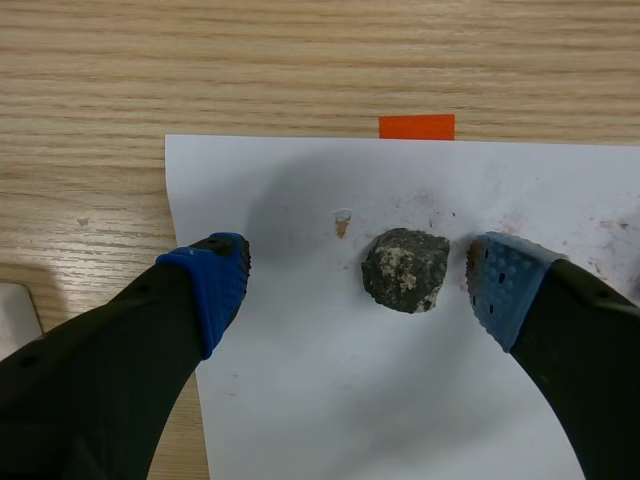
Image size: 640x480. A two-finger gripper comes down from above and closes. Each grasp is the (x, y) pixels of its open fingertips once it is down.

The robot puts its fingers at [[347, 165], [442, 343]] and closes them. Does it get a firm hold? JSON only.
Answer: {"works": true}

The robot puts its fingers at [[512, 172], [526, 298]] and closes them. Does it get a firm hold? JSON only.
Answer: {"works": false, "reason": "misses"}

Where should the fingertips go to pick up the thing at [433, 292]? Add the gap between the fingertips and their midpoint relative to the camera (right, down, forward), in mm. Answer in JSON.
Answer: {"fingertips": [[393, 195], [412, 316]], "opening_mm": 39, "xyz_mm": [23, 4, 115]}

